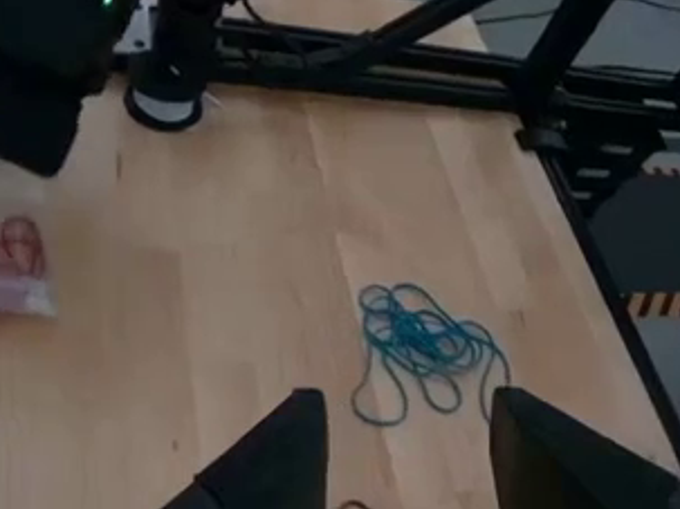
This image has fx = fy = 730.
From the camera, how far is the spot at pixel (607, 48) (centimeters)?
237.9 cm or so.
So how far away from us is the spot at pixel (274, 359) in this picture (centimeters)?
51.5 cm.
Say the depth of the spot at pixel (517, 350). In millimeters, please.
I'd say 587 mm.
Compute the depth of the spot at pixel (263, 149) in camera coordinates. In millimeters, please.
It's roughly 645 mm from the lens.
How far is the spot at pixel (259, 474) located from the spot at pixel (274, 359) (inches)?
Around 17.6 in, point to point.
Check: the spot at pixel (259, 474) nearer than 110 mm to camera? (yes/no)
yes
